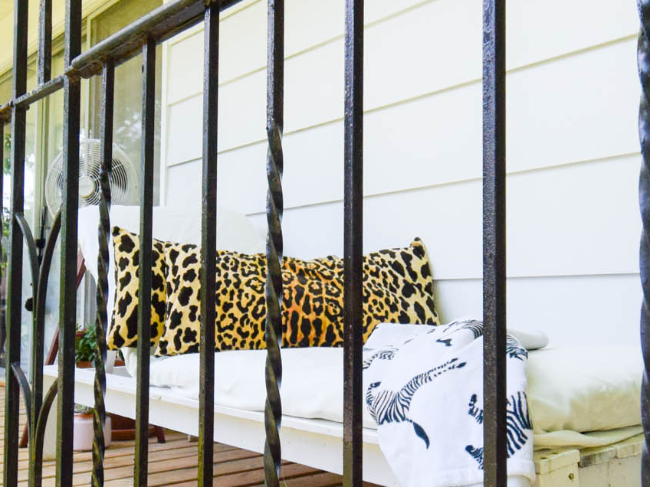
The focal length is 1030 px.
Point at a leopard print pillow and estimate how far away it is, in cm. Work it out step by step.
Location: (300, 299)
Endpoints: (169, 305), (432, 288)
Size in the image = sqrt((432 - 169)**2 + (305 - 288)**2) = 264 px
Real size ~ 66.7 cm
Distance from the camera = focal length * real size / size in the image = 1030 * 66.7 / 264 = 260.2 cm
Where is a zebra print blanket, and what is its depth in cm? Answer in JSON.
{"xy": [444, 416], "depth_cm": 154.1}
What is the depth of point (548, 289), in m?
2.42
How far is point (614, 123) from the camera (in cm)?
226.9
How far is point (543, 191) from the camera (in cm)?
241.5
